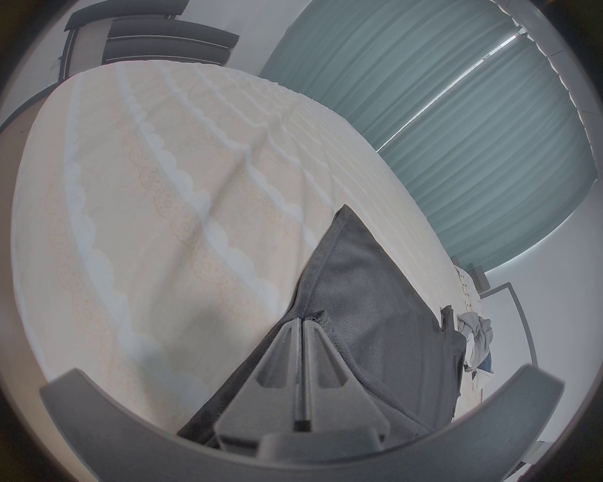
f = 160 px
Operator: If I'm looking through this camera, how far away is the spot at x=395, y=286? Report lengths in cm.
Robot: 20.7 cm
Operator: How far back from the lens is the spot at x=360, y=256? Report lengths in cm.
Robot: 18.8 cm
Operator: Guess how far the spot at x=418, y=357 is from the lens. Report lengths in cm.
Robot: 16.5 cm
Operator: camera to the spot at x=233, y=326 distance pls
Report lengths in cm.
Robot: 8.6 cm
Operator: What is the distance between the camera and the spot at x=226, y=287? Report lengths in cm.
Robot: 9.6 cm
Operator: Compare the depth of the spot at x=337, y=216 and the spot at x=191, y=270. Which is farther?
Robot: the spot at x=337, y=216
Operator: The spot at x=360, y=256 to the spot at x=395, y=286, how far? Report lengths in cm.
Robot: 7.9 cm
